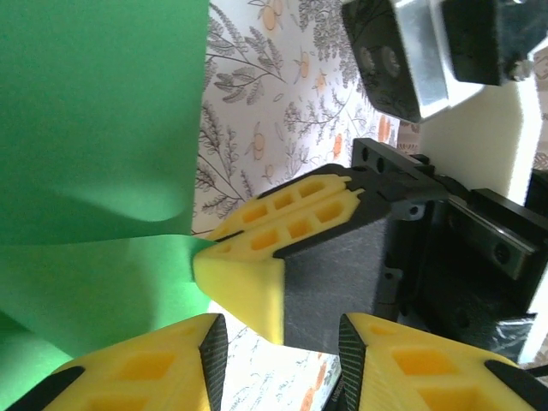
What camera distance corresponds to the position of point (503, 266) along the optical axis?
0.094 metres

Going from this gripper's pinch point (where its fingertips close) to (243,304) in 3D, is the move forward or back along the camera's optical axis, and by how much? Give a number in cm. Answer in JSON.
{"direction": "forward", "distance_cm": 1.8}

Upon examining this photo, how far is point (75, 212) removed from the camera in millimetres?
92

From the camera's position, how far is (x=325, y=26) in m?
0.225

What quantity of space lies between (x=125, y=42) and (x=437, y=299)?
12.9 cm

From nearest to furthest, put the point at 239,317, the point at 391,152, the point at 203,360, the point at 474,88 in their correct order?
the point at 203,360 → the point at 474,88 → the point at 239,317 → the point at 391,152

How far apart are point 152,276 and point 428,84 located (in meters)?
0.106

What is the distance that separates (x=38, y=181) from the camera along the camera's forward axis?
0.082 meters

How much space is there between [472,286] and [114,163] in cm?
11.4

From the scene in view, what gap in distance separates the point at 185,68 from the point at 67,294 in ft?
0.273

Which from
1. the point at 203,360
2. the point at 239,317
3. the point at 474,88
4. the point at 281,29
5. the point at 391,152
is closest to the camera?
the point at 203,360

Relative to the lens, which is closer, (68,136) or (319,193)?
(68,136)

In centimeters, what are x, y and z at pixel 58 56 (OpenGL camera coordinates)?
(-5.4, 3.7, -8.2)

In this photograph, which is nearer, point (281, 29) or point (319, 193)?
point (319, 193)

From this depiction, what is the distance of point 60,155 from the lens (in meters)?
0.086

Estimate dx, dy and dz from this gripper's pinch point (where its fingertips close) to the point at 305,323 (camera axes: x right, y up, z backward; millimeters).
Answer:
(8, -4, -16)

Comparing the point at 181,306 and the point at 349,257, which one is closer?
the point at 349,257

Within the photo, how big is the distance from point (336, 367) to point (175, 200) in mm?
366

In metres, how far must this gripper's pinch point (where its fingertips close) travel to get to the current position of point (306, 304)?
0.016

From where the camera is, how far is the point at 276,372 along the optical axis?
9.46 inches

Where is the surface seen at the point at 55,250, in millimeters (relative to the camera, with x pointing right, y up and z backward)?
(-59, -12, -88)

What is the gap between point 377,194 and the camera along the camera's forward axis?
4.38 inches

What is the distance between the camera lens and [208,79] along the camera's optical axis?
0.131m

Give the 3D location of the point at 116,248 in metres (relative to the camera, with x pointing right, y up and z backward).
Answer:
(-0.049, -0.013, -0.103)

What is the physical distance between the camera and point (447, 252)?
11.4 centimetres

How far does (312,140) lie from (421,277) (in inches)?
5.43

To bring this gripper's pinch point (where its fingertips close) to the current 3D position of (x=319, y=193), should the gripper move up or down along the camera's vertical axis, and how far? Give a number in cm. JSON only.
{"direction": "up", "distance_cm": 3.9}
